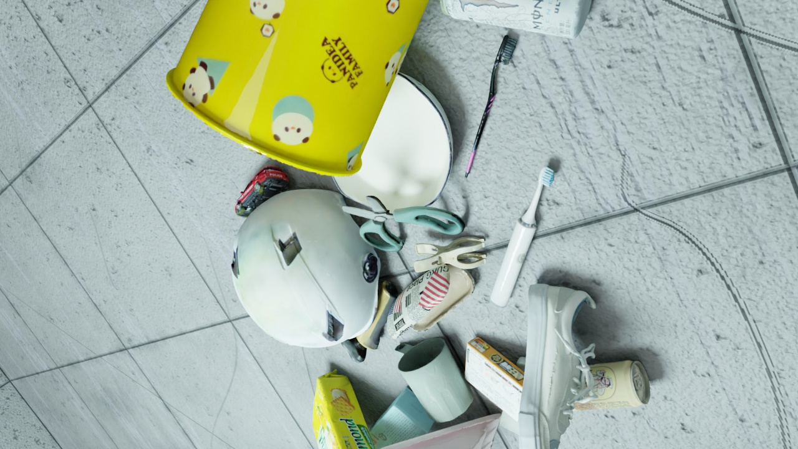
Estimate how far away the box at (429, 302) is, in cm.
83.5
